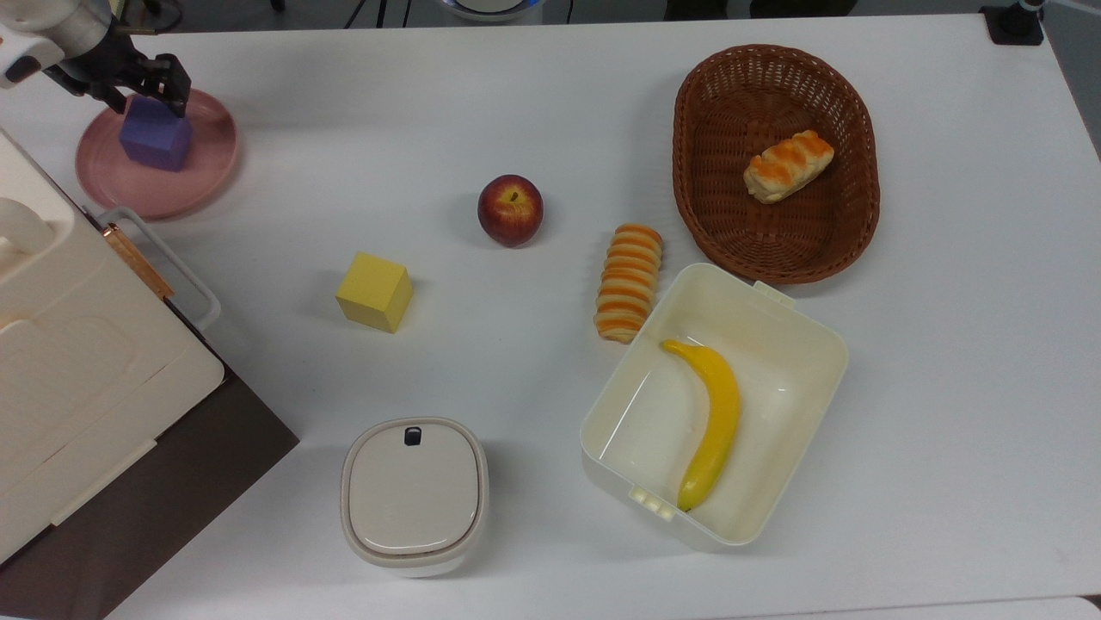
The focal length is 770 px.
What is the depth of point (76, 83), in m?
0.857
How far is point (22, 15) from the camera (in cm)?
66.7
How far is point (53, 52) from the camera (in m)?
0.713
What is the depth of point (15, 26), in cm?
68.2
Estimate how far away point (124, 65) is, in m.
0.789
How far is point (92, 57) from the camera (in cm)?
75.0
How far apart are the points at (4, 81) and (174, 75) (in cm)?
15.7
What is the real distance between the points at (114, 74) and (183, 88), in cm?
8.4
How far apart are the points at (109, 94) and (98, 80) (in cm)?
10.9
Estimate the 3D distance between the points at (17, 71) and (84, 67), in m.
0.062
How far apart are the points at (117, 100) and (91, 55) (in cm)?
16.1
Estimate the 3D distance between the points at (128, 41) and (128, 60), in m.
0.019
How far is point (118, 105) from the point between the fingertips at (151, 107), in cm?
3.5
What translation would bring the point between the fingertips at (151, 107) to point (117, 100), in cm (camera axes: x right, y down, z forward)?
-3.3, -0.4, -1.5
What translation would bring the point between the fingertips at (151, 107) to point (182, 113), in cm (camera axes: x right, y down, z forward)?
3.9, 0.8, -0.4
